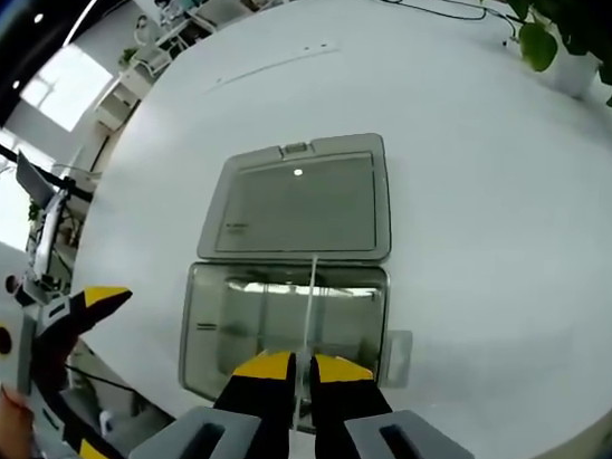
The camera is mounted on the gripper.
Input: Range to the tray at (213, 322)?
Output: 20.0 cm
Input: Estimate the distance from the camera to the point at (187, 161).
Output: 32.6 cm
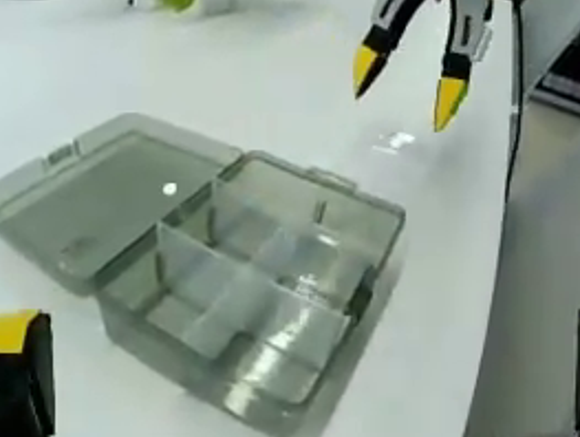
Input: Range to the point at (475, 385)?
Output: 24.5 cm
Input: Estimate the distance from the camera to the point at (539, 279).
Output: 30.0 cm
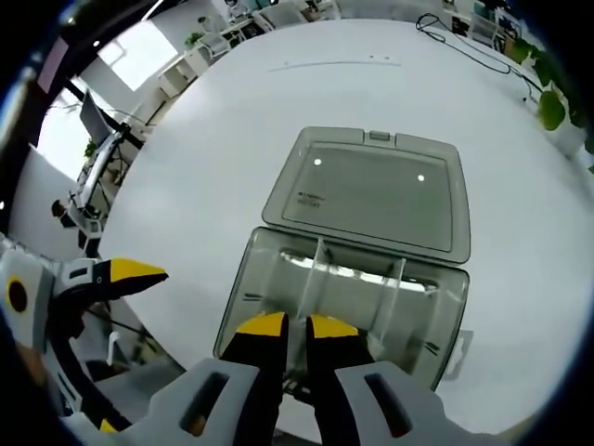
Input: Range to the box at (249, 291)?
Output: 14.7 cm
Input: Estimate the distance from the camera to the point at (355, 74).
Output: 25.2 cm
